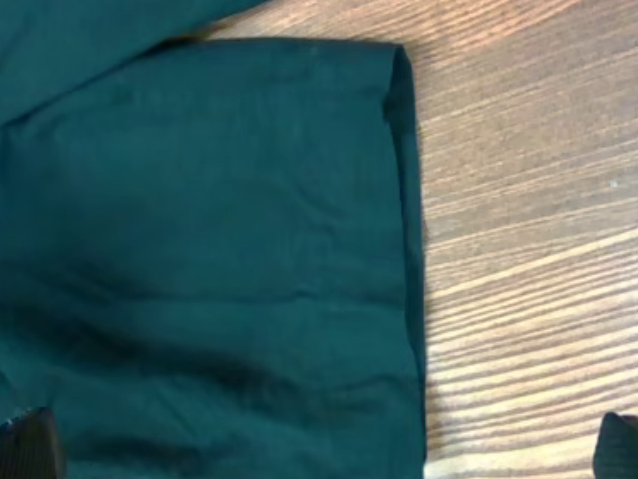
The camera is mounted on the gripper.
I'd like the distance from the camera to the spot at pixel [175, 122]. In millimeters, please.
Roughly 349 millimeters

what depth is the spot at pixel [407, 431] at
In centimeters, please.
Roughly 34.1 centimeters

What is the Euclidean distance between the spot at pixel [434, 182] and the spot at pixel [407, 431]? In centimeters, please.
Roughly 15.3 centimeters

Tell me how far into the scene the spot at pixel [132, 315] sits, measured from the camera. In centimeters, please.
Roughly 38.2 centimeters

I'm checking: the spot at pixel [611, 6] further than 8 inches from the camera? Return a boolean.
True

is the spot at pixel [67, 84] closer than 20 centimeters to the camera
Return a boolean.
False

